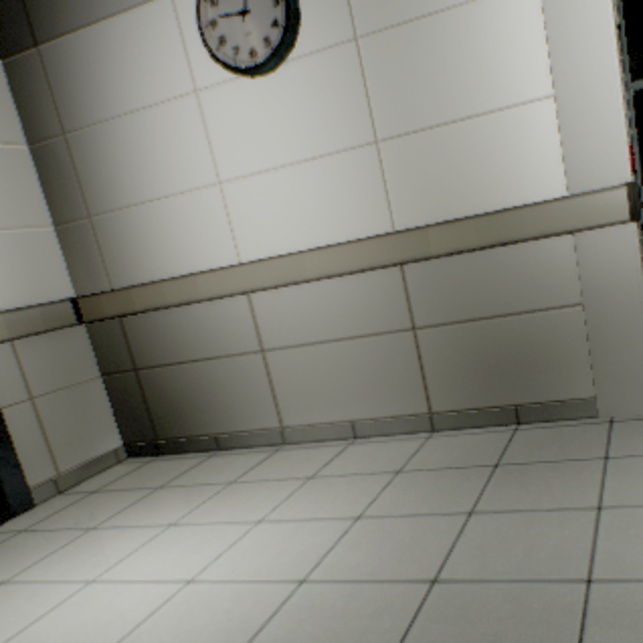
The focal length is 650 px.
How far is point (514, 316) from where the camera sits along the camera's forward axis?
333cm

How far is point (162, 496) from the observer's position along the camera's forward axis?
3.67 meters

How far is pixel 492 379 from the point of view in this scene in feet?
11.3

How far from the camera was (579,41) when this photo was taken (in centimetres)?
296

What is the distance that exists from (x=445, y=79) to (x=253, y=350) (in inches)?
74.9

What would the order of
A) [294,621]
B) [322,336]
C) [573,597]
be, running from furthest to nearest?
[322,336] → [294,621] → [573,597]

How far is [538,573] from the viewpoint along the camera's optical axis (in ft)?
6.22

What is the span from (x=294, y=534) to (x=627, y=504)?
4.44 ft

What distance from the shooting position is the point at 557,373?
3.27 m

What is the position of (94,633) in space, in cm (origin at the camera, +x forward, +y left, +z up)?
(228, 77, -109)

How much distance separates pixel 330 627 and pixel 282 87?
282cm

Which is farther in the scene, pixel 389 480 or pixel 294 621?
pixel 389 480

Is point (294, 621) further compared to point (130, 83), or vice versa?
point (130, 83)

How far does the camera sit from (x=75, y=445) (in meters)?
4.42

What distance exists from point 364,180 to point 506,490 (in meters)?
1.84

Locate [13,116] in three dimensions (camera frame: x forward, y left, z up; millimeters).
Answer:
(4524, 1841, 1221)

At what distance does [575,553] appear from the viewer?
77.0 inches

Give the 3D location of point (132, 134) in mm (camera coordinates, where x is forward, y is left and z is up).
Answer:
(4201, 1067, 1068)

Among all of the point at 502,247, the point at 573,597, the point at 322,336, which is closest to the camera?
the point at 573,597

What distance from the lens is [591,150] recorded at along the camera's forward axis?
9.87 feet

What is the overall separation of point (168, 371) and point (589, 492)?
2911 mm

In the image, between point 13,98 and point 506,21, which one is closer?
point 506,21

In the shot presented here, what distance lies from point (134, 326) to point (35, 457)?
99 centimetres
